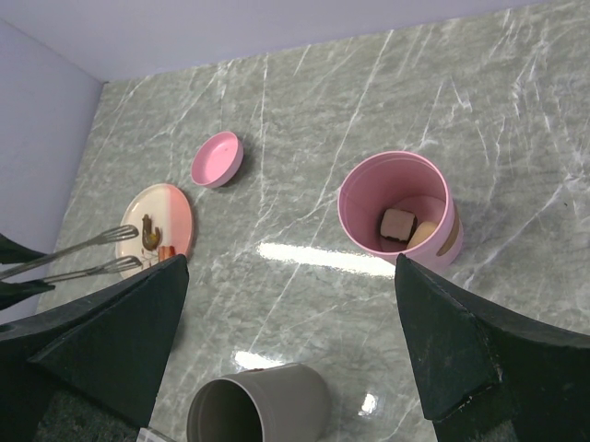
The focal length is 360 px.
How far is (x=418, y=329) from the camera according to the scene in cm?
11.8

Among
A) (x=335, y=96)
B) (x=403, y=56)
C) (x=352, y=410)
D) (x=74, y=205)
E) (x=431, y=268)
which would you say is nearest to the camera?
(x=431, y=268)

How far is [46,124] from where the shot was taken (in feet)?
2.885

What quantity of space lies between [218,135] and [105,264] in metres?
0.381

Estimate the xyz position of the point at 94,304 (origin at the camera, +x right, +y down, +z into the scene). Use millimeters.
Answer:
(-53, 22, 93)

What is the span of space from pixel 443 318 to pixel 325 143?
19.95 inches

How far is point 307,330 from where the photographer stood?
518 mm

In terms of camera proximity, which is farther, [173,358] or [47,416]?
[173,358]

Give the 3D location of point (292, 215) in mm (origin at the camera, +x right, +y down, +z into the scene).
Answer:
(-15, -5, 577)

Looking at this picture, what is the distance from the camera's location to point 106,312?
0.293 feet

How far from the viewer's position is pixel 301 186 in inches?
22.94

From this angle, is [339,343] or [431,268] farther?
[339,343]

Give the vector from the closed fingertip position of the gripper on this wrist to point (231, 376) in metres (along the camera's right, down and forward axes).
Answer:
(-0.069, 0.149, 0.236)

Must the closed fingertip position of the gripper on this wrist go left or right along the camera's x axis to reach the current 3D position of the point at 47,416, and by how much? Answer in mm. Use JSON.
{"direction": "left", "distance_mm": 45}

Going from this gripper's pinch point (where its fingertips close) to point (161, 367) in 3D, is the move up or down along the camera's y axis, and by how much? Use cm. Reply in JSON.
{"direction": "down", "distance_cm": 3.3}

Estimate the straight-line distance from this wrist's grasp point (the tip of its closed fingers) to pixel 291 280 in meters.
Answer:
0.408

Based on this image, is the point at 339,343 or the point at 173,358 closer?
the point at 339,343

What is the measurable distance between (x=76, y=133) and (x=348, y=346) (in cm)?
88.6

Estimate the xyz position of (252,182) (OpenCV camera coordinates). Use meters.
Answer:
(-0.087, -0.063, 0.633)

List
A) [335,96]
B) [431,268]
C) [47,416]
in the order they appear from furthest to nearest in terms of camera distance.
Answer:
1. [335,96]
2. [431,268]
3. [47,416]

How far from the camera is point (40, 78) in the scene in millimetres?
862

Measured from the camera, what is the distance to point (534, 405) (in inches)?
2.38

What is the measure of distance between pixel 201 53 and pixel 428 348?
793 mm

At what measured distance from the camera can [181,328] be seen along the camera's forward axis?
63.1 cm

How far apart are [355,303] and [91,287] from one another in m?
0.601

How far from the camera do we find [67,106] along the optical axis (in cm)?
91.8

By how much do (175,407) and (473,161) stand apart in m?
0.594
